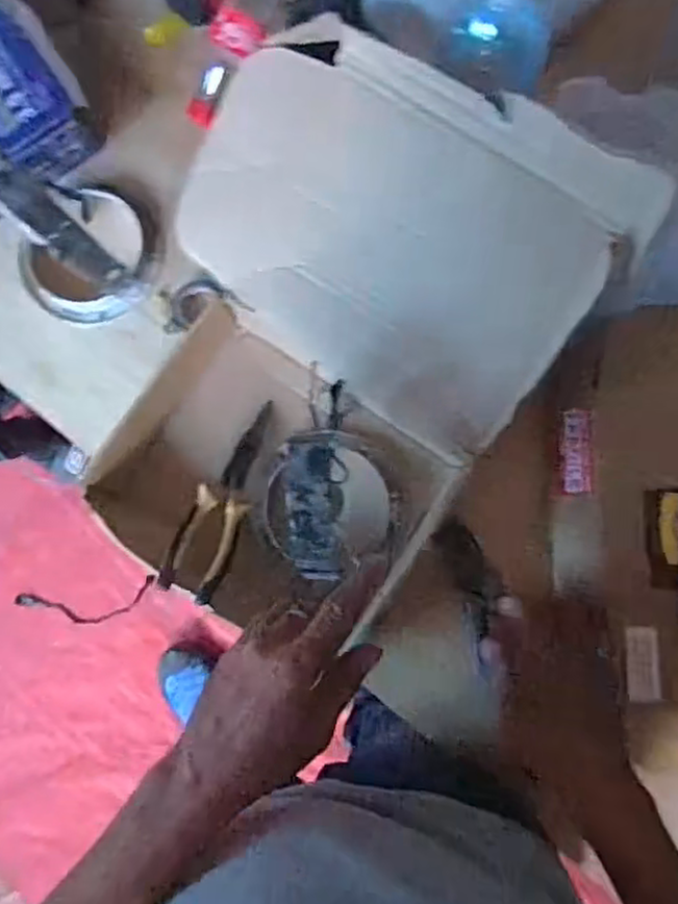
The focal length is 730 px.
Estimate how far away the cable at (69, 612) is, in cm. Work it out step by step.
Edge pixels: (13, 602), (154, 581)
Real size ≈ 28.9 cm
Size in the image = √((154 - 13)² + (602 - 581)²) = 143 px
Distance from the camera = focal length · real size / size in the image = 730 · 28.9 / 143 = 147.5 cm
